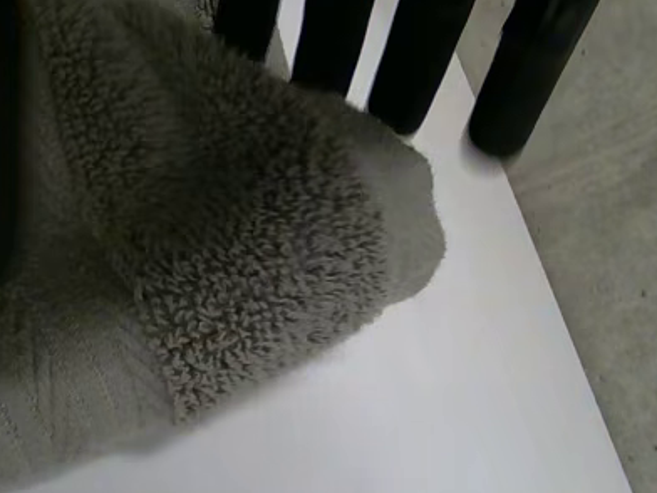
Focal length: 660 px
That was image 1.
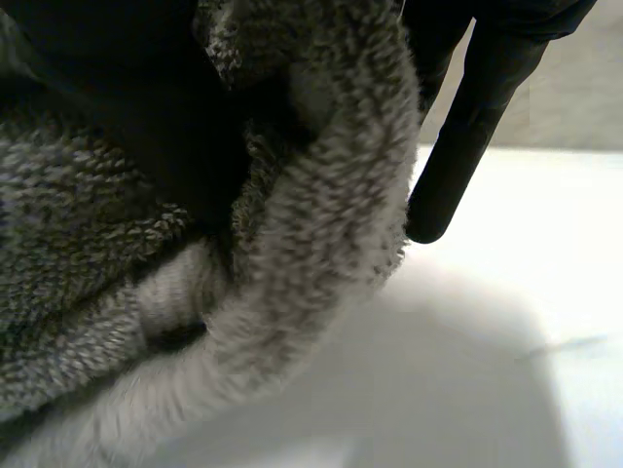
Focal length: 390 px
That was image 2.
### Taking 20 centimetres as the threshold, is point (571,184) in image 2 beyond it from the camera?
Yes

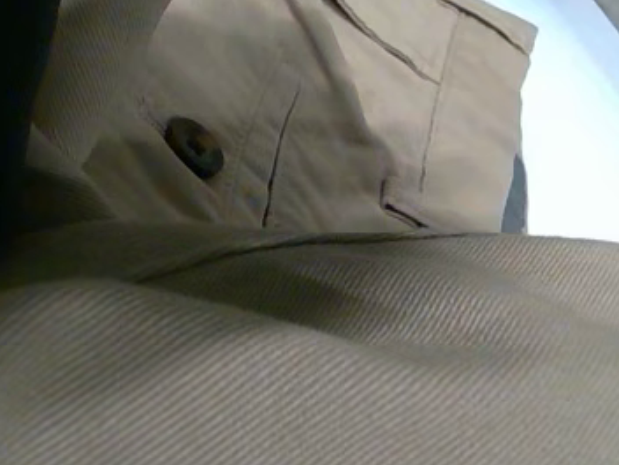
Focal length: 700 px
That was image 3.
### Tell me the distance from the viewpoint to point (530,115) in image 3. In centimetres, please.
Around 39.3 centimetres

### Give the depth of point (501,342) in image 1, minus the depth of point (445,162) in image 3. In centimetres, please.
5.4 centimetres

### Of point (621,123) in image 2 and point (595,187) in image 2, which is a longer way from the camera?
Point (621,123) in image 2

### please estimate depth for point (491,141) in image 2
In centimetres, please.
Around 59.7 centimetres

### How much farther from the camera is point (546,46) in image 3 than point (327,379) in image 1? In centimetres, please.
29.0 centimetres

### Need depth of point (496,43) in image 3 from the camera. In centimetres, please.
Around 41.2 centimetres

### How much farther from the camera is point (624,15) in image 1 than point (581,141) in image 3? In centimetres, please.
10.8 centimetres

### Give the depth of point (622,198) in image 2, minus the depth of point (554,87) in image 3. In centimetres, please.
-13.2 centimetres

